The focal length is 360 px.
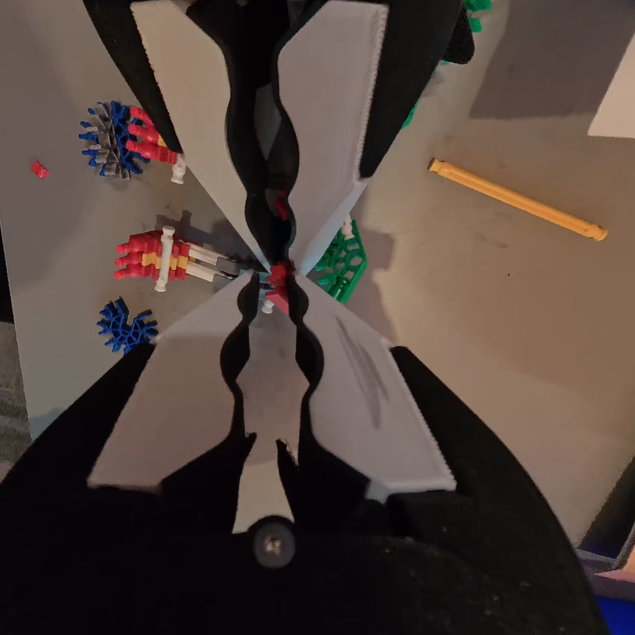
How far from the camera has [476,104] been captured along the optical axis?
0.175 meters

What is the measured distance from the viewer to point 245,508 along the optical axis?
0.258 metres

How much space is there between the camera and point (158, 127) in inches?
4.34

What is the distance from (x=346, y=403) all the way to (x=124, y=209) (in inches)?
7.26

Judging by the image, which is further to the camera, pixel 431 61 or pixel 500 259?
pixel 500 259

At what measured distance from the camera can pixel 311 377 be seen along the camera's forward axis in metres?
0.109

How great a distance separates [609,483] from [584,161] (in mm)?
182

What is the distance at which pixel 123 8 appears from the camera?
86 millimetres

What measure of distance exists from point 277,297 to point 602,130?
11.7 centimetres

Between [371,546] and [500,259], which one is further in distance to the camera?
[500,259]

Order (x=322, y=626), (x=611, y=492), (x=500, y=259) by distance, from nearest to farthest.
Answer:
(x=322, y=626) < (x=500, y=259) < (x=611, y=492)

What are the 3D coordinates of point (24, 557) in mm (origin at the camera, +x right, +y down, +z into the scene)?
(-43, 35, 49)

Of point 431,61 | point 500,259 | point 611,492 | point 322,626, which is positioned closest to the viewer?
point 322,626

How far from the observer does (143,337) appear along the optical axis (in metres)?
0.217

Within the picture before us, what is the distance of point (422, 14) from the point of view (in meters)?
0.075

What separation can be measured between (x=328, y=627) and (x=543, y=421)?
219 mm

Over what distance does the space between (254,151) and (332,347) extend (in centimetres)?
7.7

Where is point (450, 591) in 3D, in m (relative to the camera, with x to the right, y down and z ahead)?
(0.017, 0.036, 0.050)

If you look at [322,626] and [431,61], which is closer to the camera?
[322,626]

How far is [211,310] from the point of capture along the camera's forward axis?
10.6 centimetres

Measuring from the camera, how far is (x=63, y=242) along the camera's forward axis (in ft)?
0.669

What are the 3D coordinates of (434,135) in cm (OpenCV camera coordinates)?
(5.4, -8.7, 18.0)

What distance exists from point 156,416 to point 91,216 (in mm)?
180
